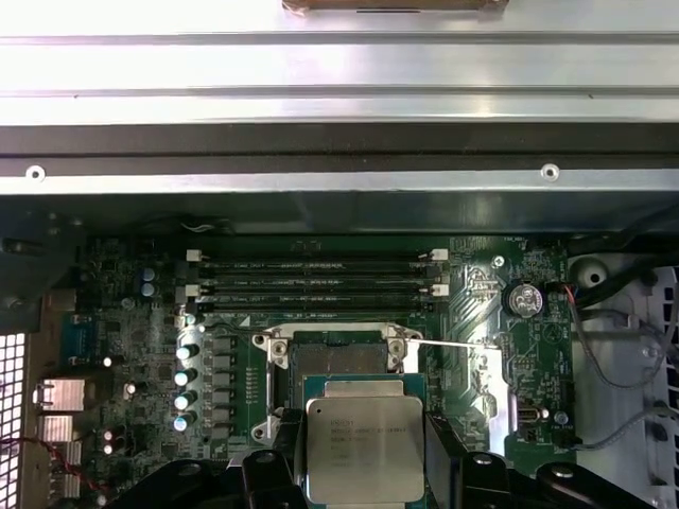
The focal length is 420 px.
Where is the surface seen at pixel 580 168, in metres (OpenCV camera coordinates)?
(0.064, -0.024, 0.111)

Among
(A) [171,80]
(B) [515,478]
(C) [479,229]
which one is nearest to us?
(B) [515,478]

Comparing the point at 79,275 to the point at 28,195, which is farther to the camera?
the point at 79,275

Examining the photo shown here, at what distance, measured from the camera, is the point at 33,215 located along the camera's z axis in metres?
0.182

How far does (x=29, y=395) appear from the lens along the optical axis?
0.721 ft

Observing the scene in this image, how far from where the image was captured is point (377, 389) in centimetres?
15.0

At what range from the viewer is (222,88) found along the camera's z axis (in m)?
0.287

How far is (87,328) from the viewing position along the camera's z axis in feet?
0.833

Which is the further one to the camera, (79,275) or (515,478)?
(79,275)

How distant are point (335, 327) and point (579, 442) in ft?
0.515

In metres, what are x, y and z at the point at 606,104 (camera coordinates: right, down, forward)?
(0.182, -0.106, 0.284)

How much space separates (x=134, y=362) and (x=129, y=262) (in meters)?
0.061

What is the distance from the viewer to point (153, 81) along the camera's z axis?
0.288 meters

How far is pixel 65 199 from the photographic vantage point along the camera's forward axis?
120 mm

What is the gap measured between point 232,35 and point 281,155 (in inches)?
8.98

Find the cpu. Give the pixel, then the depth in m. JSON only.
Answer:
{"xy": [364, 444], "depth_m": 0.146}

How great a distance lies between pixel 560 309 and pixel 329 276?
14.4 centimetres

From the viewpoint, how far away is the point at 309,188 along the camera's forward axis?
11.1cm
